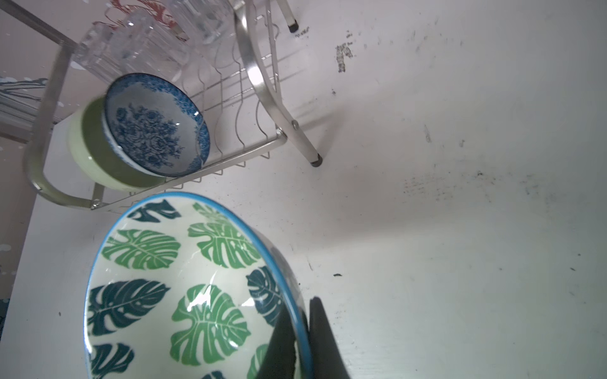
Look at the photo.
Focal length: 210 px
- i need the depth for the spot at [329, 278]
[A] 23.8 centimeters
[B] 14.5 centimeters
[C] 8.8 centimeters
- [A] 23.8 centimeters
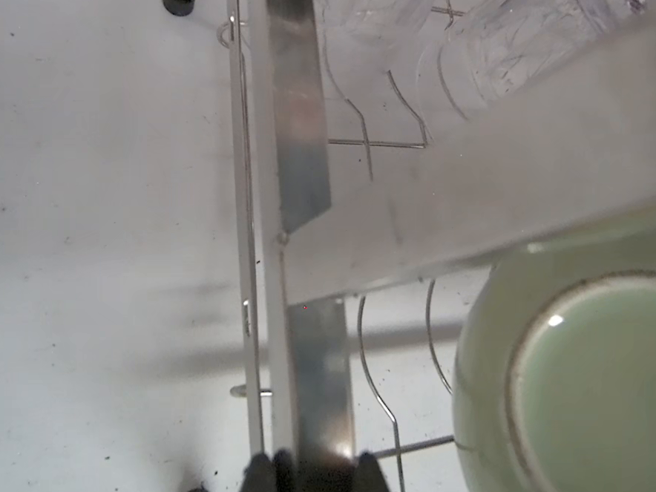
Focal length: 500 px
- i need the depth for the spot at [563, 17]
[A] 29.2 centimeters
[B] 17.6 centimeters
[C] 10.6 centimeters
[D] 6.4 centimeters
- [B] 17.6 centimeters
